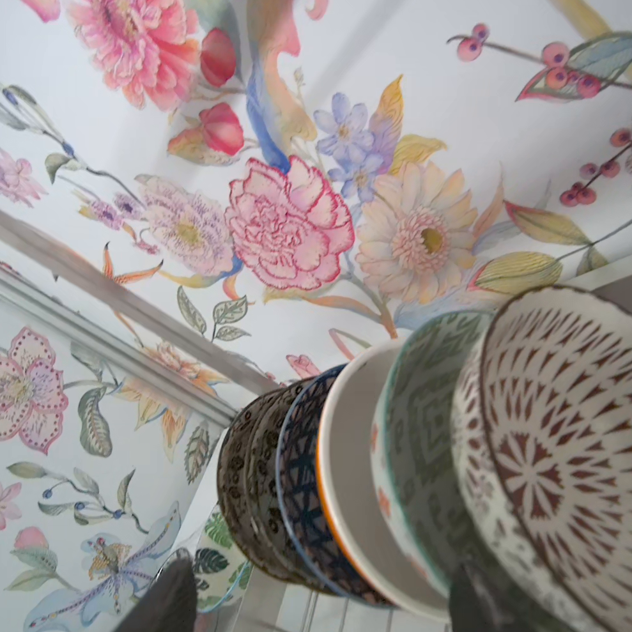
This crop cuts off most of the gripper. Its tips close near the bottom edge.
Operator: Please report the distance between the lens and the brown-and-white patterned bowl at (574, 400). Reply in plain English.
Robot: Close to 17.6 cm.
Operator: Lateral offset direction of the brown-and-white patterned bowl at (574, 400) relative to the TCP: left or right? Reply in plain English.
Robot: I'd say right.
